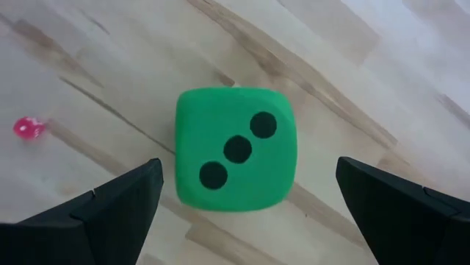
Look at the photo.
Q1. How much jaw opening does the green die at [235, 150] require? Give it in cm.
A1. Around 7.5 centimetres.

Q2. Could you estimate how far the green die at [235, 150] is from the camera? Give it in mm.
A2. Around 146 millimetres.

